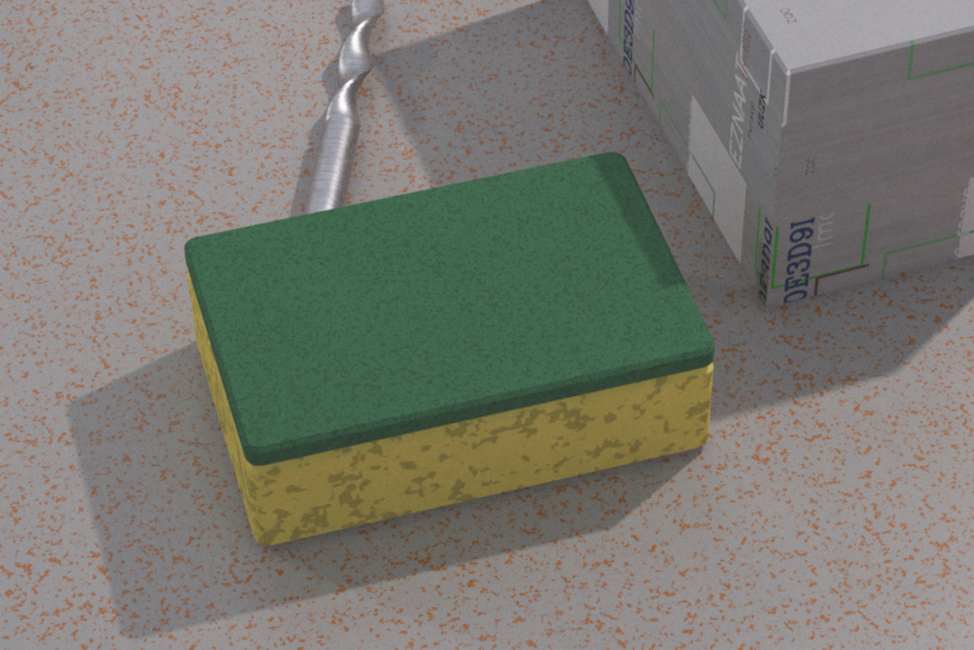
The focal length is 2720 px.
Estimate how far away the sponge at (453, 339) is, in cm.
60.9
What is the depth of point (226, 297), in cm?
60.4
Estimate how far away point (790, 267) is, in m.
0.638
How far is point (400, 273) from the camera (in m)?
0.609
